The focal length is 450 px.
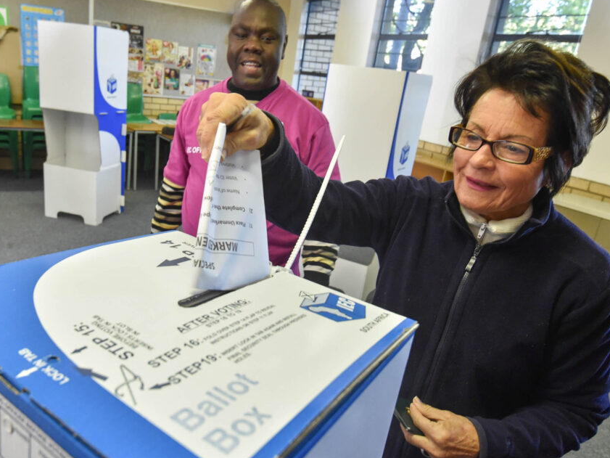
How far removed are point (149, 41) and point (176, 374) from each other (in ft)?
20.8

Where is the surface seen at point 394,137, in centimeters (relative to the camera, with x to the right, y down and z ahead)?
(42, -43, 213)

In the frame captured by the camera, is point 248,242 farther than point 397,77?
No

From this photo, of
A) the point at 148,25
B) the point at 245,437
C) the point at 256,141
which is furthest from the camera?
the point at 148,25

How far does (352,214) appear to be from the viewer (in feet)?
3.07

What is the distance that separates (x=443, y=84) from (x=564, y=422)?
450 centimetres

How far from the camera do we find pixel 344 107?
2191mm

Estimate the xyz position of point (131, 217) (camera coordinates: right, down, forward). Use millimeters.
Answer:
(-1698, -114, 4291)

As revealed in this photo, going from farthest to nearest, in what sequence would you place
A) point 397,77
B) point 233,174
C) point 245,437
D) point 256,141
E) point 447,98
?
point 447,98
point 397,77
point 256,141
point 233,174
point 245,437

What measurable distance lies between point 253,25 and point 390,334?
1.18 m

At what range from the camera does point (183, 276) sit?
531 millimetres

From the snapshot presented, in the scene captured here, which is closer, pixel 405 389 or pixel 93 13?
pixel 405 389

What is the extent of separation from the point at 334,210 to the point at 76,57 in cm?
345

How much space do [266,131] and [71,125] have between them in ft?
13.6

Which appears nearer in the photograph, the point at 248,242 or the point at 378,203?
the point at 248,242

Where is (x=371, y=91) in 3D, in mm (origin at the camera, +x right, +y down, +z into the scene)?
(311, -643, 2110)

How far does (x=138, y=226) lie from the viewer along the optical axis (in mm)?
4068

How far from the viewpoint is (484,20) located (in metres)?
4.45

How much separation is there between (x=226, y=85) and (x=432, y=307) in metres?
0.99

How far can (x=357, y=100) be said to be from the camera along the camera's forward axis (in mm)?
2151

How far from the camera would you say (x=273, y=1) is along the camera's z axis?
1394 millimetres

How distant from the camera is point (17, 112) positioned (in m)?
5.21

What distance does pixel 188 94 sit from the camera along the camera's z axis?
6499 millimetres
